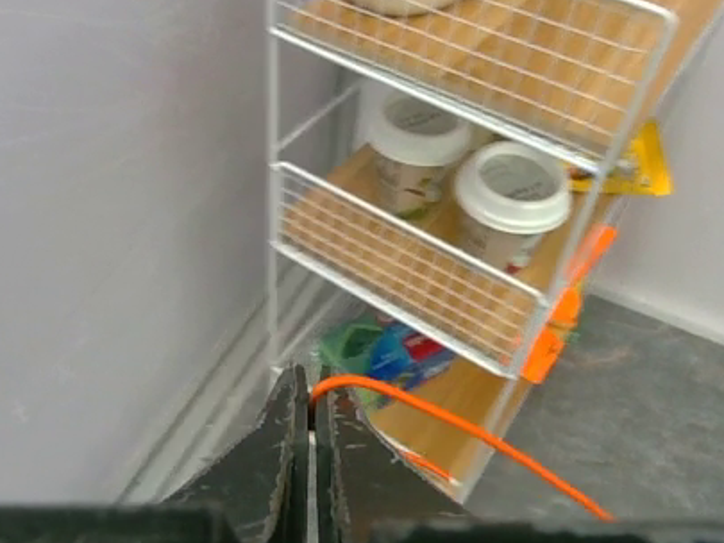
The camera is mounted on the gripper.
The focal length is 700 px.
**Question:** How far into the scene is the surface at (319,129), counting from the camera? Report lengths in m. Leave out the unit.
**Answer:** 0.753

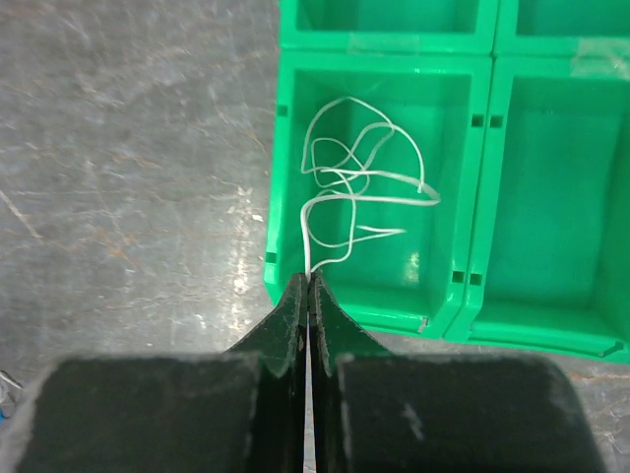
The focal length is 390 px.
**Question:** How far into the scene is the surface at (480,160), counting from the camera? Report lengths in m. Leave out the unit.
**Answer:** 0.215

